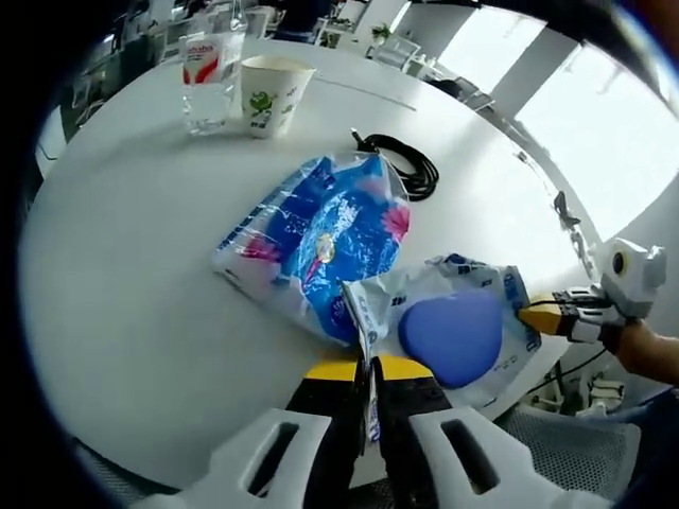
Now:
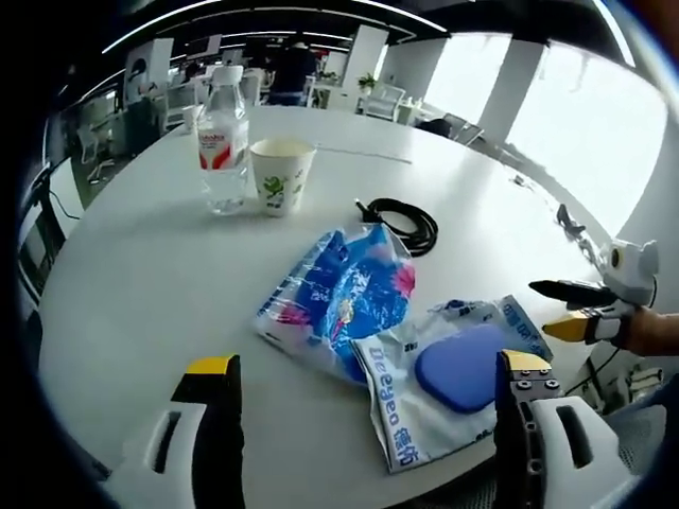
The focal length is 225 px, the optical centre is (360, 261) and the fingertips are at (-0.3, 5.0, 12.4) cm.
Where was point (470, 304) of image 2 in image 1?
[472, 264]
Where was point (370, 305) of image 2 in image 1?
[355, 245]
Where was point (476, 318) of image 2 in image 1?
[475, 281]
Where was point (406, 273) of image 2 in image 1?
[400, 214]
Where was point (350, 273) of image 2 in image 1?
[336, 202]
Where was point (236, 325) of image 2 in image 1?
[193, 259]
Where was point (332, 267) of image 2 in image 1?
[314, 197]
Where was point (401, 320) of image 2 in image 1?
[390, 268]
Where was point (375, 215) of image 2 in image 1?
[371, 148]
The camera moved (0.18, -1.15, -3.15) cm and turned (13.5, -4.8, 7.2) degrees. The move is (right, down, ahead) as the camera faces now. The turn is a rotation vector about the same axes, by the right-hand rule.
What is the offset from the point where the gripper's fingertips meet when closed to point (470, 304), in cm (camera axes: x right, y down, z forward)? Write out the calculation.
Same point in image 1: (472, 264)
Lens distortion: too large to triangulate
Depth by eye ≈ 21.3 cm
Right of the camera ≈ 11.6 cm
Down from the camera ≈ 4.5 cm
From the fingertips = (right, down, depth) - fingertips = (11.6, 4.5, 21.3) - (-0.3, 5.0, 12.4) = (11.9, -0.5, 8.9) cm
Between the fingers? no
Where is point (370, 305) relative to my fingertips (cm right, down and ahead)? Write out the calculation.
Same point in image 1: (355, 245)
Lens distortion: small
Corrected for the turn = (355, 245) rotated by (-13.5, 4.8, -7.2) degrees = (375, 298)
Parallax in y = 298 - 305 = -7 px, too small to triangulate
Depth by eye ≈ 19.2 cm
Right of the camera = (x - centre x) · depth / focal length = (370 - 360) · 19.2 / 225 = 0.9 cm
Down from the camera = (y - centre y) · depth / focal length = (305 - 261) · 19.2 / 225 = 3.8 cm
From the fingertips = (right, down, depth) - fingertips = (0.9, 3.8, 19.2) - (-0.3, 5.0, 12.4) = (1.2, -1.2, 6.8) cm
Between the fingers? no
